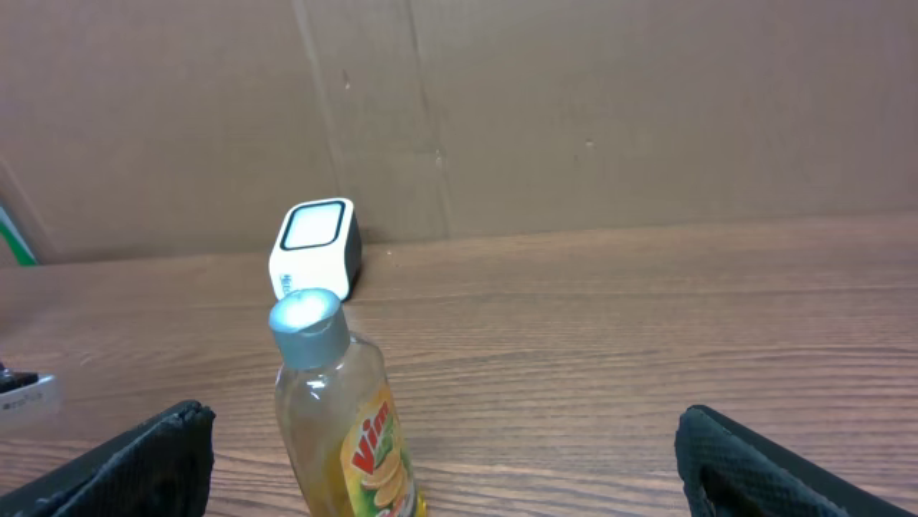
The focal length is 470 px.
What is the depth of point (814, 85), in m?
0.493
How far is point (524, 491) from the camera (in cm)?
28.6
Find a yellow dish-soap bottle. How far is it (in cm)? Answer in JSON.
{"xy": [333, 395], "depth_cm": 21.2}
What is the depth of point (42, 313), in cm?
64.7
